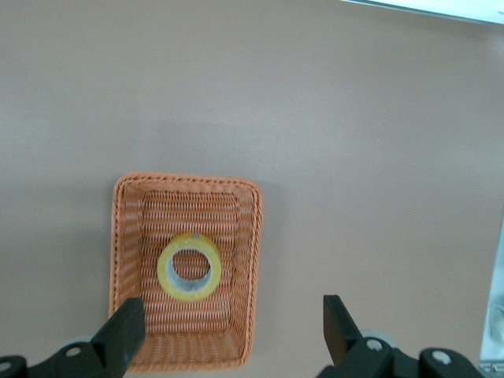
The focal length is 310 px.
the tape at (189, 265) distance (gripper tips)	0.431 meters
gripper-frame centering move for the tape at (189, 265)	left 0.107 meters, down 0.129 meters
